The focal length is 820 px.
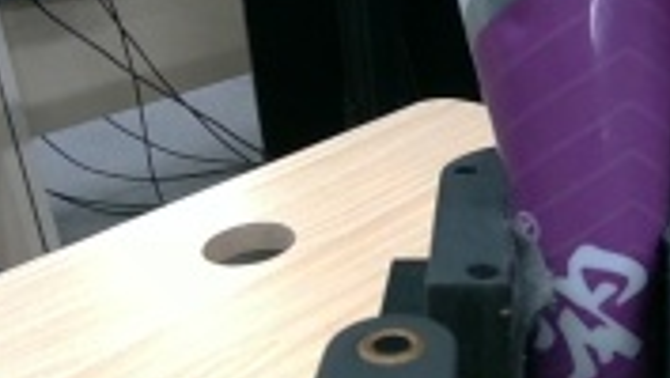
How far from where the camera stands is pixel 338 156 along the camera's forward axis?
56.9 cm

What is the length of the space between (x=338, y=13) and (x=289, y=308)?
3.593 feet

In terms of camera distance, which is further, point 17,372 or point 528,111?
point 17,372

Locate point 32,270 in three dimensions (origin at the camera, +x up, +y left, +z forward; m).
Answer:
(-0.042, 0.153, 0.471)

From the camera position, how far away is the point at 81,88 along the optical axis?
1685mm

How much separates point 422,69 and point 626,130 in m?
1.368

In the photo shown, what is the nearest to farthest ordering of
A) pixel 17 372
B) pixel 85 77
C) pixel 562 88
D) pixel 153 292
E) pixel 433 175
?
pixel 562 88, pixel 17 372, pixel 153 292, pixel 433 175, pixel 85 77

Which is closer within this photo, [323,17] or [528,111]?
[528,111]

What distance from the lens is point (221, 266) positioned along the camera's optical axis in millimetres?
445

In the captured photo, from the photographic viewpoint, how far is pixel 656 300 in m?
0.071

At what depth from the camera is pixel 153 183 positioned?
7.104ft

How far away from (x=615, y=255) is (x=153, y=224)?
1.488ft

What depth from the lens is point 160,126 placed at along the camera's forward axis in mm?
2155

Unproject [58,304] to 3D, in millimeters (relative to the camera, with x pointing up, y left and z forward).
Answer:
(-55, 129, 433)

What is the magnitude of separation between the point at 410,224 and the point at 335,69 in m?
1.081

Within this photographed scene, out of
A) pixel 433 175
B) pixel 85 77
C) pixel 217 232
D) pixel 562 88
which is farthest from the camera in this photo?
pixel 85 77

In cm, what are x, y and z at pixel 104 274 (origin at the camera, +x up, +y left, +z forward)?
(-4.3, 11.5, 45.7)

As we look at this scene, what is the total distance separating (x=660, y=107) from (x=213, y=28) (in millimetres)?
1816

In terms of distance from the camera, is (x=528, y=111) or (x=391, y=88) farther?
(x=391, y=88)

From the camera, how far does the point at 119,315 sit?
16.34 inches

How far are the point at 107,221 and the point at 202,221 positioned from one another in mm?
1576

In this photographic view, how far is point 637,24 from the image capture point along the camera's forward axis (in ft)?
0.219

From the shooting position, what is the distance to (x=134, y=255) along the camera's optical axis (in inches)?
18.52
